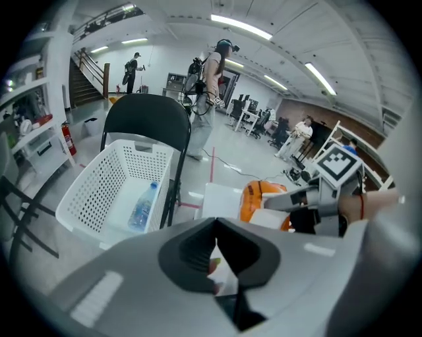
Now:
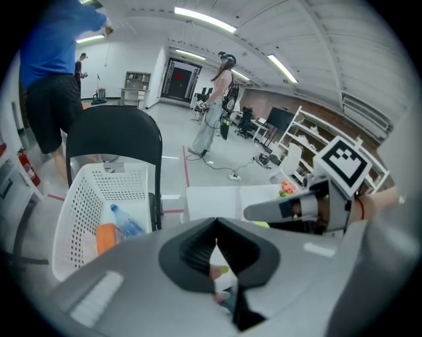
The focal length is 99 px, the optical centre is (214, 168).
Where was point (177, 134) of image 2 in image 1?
[210, 136]
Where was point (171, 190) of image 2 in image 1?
[193, 186]
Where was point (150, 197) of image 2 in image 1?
[170, 184]
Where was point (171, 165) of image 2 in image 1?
[198, 163]
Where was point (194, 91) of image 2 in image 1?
[231, 98]
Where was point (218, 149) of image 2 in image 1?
[248, 156]
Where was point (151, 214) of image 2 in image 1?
[167, 199]
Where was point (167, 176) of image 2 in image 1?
[193, 172]
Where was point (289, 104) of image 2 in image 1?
[327, 119]
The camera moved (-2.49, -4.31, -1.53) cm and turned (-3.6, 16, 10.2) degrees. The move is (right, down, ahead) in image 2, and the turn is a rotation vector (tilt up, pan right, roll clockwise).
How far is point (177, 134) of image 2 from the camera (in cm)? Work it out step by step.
In image 1: (210, 136)
Lens distortion: small
With the camera's turn undone = (210, 136) rotated by (3.6, -16, -10.2) degrees = (174, 131)
Shift in x = 174 − 177 = -3 px, too small to triangulate
Depth by eye ≈ 202.8 cm
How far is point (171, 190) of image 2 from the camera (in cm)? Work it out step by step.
In image 1: (193, 186)
Lens distortion: small
With the camera's turn undone = (193, 186) rotated by (3.6, -16, -10.2) degrees = (165, 187)
Shift in x = 165 − 171 = -6 px, too small to triangulate
Depth by eye ≈ 97.2 cm
